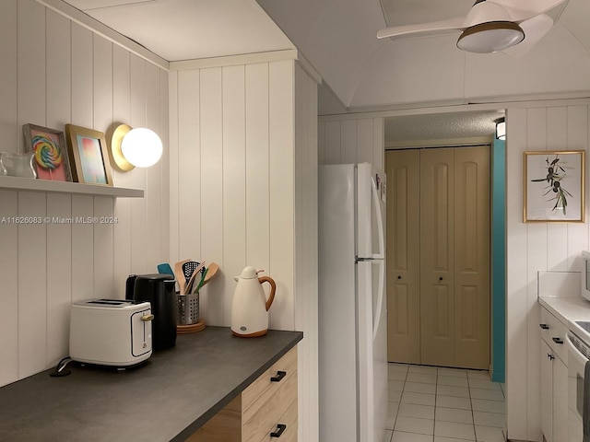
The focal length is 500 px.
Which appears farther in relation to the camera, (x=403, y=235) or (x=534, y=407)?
(x=403, y=235)

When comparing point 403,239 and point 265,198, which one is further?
point 403,239

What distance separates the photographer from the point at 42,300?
160 centimetres

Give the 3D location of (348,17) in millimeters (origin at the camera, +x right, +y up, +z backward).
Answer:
(274, 1052, -2596)

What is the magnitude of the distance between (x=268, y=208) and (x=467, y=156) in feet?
10.6

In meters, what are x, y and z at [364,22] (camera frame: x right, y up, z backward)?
(0.39, 1.12, -2.83)

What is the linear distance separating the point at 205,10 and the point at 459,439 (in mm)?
3060

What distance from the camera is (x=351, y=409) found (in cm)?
275

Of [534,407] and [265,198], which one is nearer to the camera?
[265,198]

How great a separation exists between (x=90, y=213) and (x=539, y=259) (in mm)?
2728

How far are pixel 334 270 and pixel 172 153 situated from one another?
3.55 feet

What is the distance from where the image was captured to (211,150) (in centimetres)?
224

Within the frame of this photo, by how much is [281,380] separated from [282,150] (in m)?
0.94

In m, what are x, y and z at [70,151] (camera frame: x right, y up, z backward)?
(-0.75, 0.23, -1.68)

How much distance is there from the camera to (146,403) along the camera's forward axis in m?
1.32

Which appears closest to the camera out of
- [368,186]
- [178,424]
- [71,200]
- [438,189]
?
[178,424]

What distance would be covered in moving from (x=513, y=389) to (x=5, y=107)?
324 cm

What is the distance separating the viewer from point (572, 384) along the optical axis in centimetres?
240

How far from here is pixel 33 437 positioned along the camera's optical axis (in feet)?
3.72

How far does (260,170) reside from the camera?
85.7 inches

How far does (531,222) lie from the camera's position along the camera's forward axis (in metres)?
3.21

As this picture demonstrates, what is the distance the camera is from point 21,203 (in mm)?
1513

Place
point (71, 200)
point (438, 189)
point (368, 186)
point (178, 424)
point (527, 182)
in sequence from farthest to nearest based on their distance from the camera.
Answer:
point (438, 189) > point (527, 182) > point (368, 186) > point (71, 200) > point (178, 424)
